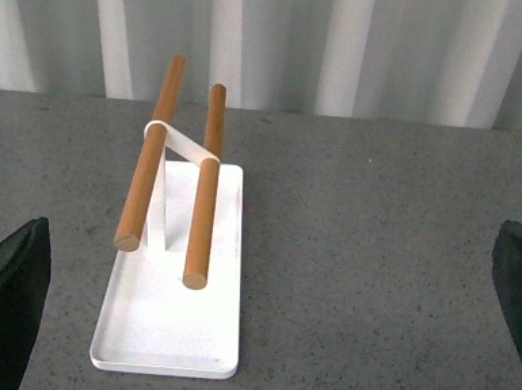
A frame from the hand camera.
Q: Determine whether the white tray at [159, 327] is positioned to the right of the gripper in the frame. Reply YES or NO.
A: NO
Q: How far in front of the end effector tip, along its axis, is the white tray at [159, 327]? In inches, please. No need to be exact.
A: About 8 inches
